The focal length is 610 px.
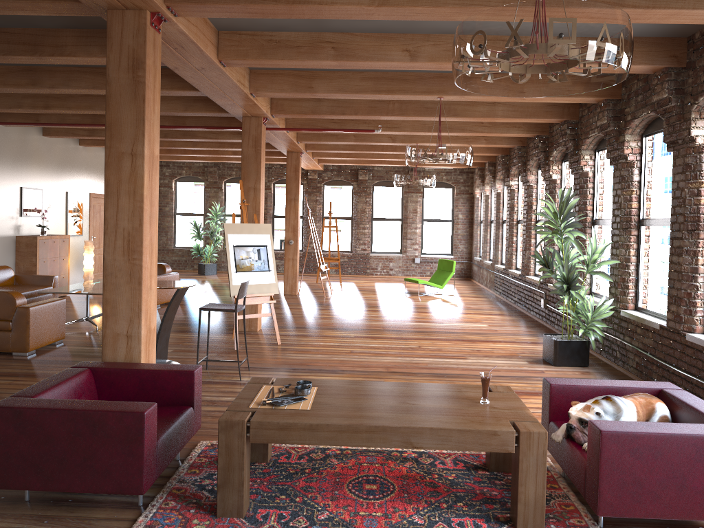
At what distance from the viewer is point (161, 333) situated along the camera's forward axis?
6.31 meters

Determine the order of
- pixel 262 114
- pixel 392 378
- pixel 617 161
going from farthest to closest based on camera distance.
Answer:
pixel 262 114, pixel 617 161, pixel 392 378

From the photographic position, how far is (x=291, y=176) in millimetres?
13093

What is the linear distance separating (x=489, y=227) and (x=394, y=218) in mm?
3237

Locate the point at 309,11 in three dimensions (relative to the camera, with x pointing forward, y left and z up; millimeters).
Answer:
(4356, 302, 1606)

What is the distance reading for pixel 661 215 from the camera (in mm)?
6491

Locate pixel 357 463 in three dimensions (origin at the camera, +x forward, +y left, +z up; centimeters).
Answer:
(406, -3, -151)

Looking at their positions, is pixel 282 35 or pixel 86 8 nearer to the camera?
pixel 86 8

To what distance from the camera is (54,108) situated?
8783mm

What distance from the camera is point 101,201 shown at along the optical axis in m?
14.4

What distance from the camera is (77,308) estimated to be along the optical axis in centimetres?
1054

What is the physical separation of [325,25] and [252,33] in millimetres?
727

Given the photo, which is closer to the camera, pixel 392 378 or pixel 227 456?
pixel 227 456

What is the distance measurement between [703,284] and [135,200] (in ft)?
16.1

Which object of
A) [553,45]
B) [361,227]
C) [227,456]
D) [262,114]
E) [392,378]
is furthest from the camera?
[361,227]

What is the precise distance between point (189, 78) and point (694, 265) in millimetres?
5260

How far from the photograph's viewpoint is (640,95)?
21.5 ft

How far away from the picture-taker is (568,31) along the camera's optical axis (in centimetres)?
246

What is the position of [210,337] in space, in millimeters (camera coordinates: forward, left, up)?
(8255, 1915, -1383)

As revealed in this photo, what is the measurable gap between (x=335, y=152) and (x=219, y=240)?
16.2 ft

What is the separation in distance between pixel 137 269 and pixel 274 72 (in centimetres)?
364

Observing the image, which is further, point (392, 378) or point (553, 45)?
point (392, 378)

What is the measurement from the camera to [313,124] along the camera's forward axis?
1012cm
